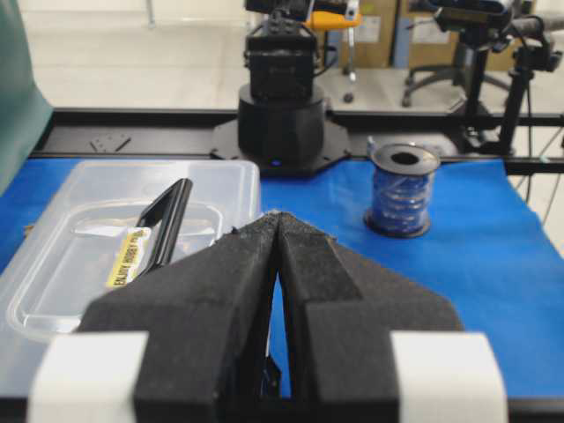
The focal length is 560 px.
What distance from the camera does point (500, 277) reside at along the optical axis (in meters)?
0.107

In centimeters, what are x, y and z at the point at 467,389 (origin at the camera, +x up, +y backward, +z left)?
(-1.7, -5.3, -1.8)

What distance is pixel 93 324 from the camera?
2.41 inches

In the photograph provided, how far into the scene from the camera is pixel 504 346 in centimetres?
9.5

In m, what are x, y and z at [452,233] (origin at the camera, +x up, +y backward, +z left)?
(-0.025, -0.550, -0.177)

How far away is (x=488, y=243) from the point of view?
0.532 metres

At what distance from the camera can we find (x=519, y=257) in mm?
512

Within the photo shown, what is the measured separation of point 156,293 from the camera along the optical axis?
6.7 centimetres

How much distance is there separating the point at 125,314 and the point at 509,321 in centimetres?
6.4

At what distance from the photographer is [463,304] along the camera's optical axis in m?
0.112

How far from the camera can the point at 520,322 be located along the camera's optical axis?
0.089 m

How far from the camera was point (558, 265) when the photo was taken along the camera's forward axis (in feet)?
1.647

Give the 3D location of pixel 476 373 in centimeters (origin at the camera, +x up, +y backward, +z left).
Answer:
(-1.6, -5.3, -2.0)
